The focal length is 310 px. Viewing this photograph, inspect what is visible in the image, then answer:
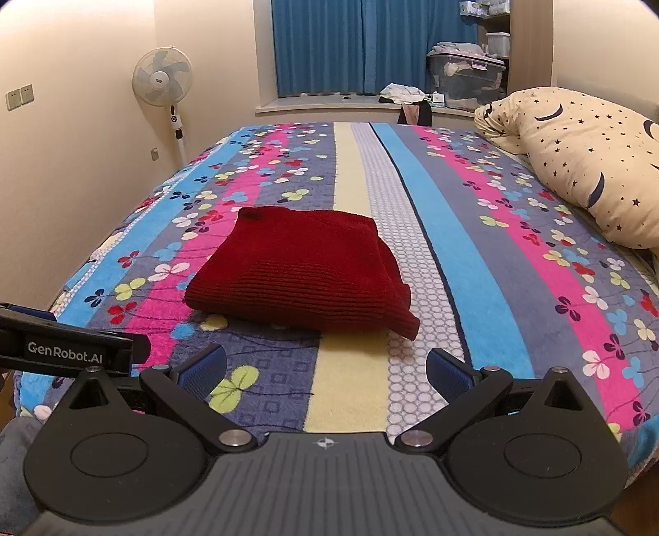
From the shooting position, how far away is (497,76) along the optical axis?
67.97 inches

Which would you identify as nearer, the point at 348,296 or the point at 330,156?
the point at 348,296

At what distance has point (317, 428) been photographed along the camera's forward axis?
12.74 inches

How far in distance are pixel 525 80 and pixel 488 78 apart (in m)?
0.304

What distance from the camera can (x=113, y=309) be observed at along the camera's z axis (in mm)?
470

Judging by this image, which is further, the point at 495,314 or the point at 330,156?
the point at 330,156

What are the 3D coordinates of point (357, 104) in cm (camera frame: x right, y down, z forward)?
(22.9, -126.2, 202.1)

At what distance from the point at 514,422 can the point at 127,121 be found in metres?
2.293

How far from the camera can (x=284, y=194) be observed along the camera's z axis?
82.8 centimetres

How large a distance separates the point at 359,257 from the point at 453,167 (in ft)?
2.688

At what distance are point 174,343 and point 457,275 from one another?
0.493 m

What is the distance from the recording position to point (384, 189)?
845 millimetres

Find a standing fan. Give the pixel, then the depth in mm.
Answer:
[163,83], 1533 mm

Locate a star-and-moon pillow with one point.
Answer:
[585, 161]

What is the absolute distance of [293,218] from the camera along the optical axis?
54.4cm

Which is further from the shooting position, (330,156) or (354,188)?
(330,156)

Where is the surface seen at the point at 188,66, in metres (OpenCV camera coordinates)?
(-0.912, -1.383, 1.538)

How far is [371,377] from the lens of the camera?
0.374 meters

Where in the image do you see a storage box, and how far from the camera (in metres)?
[466,78], 1.799 metres

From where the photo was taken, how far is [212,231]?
2.235ft
